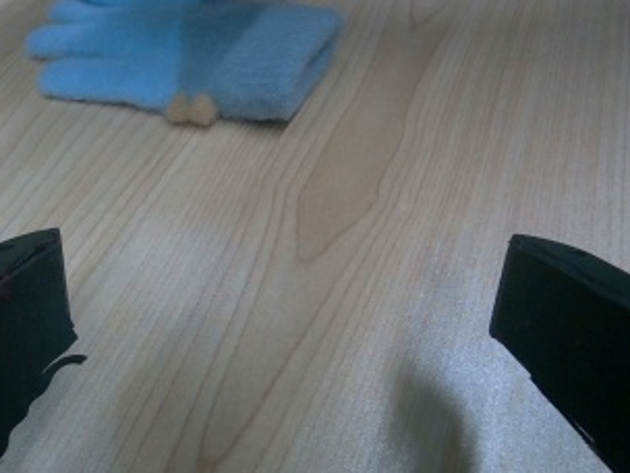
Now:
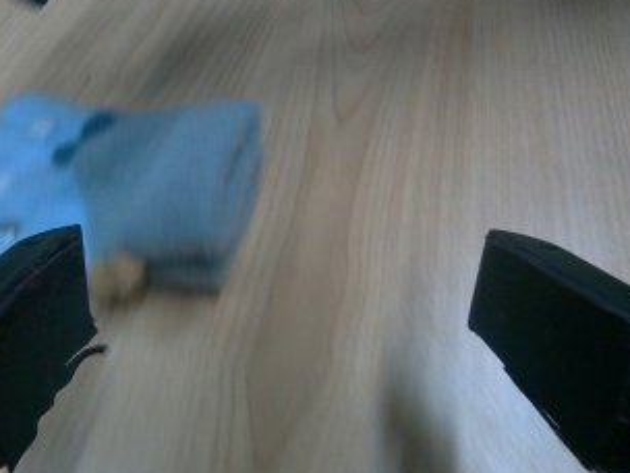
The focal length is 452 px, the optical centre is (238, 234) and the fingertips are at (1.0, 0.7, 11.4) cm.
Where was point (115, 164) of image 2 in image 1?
[212, 31]
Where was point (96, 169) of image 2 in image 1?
[196, 30]
